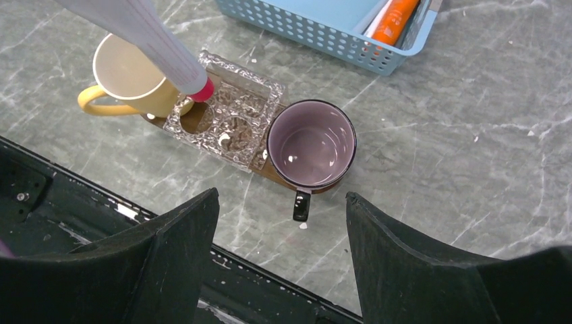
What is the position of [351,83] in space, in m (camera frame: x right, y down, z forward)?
(0.085, -0.109, 0.414)

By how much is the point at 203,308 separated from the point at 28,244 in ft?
0.84

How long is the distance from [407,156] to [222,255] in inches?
11.12

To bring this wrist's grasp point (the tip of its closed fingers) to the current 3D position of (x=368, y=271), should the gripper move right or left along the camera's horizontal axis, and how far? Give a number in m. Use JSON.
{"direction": "right", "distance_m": 0.033}

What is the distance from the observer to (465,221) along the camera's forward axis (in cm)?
38.4

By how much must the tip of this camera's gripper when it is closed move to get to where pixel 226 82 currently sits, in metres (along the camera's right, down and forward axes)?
(-0.063, -0.101, 0.160)

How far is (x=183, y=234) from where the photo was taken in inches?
4.06

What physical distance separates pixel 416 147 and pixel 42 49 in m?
0.57

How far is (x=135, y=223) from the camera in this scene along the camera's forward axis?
1.309ft

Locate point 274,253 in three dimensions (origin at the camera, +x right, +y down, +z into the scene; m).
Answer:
(-0.022, 0.122, 0.386)

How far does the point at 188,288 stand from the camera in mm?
108

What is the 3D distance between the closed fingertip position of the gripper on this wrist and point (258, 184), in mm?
254

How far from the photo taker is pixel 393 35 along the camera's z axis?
0.39m

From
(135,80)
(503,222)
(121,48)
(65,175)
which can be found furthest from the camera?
(65,175)

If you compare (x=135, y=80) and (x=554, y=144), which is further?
(x=554, y=144)

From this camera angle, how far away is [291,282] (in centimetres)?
38.1

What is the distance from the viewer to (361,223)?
11.2cm

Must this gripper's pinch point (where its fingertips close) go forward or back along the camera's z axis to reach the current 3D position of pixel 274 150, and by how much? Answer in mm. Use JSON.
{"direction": "forward", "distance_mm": 158}

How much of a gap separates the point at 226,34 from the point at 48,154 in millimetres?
310

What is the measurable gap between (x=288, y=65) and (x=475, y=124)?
0.27 metres

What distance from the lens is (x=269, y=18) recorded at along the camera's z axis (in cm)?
38.6

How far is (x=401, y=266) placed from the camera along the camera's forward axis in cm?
7.2

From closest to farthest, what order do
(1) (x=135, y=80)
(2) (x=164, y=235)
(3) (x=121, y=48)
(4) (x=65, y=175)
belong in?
(2) (x=164, y=235) → (3) (x=121, y=48) → (1) (x=135, y=80) → (4) (x=65, y=175)

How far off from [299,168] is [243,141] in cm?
9.4

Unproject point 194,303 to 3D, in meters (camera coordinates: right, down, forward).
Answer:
(-0.038, 0.056, 0.115)

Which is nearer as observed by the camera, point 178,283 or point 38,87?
point 178,283

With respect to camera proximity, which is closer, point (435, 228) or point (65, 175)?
point (435, 228)
